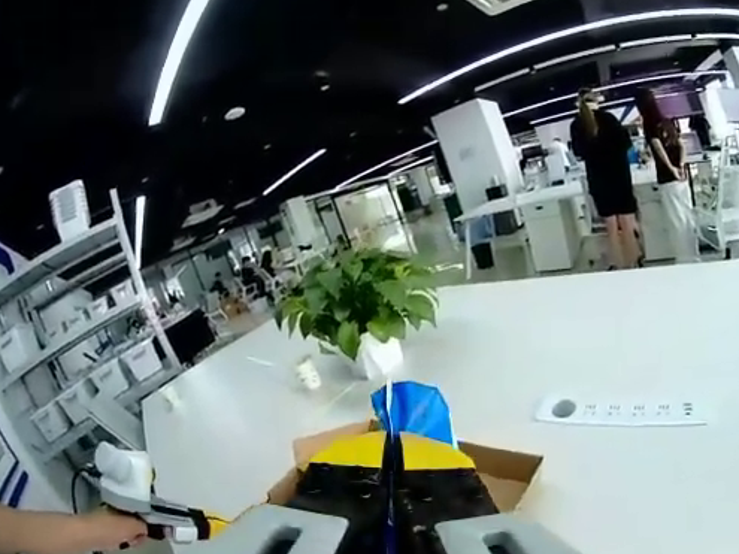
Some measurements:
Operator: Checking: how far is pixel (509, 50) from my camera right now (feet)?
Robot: Approx. 9.5 feet.
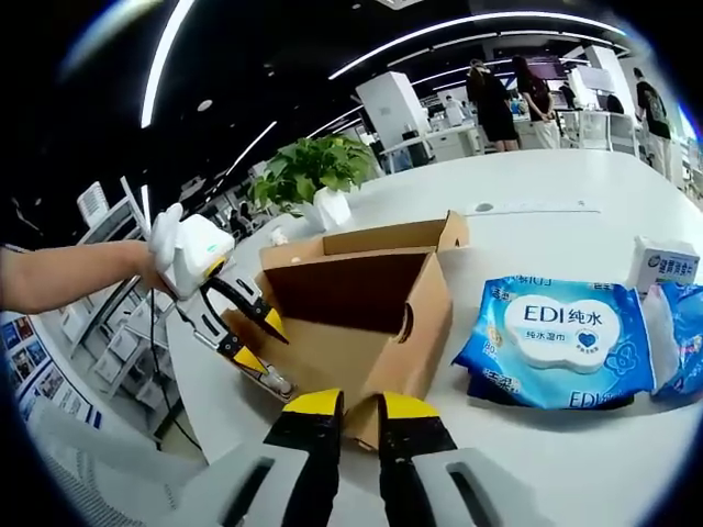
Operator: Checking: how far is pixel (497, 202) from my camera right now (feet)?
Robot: Approx. 1.3 feet.
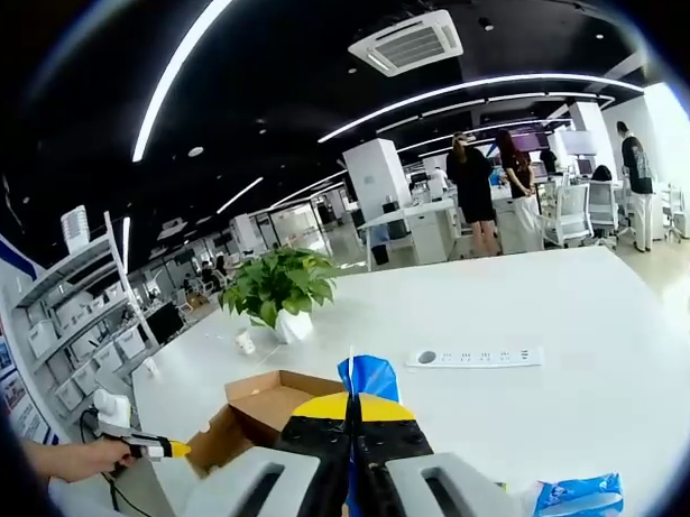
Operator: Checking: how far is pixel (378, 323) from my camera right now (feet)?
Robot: Approx. 2.2 feet.
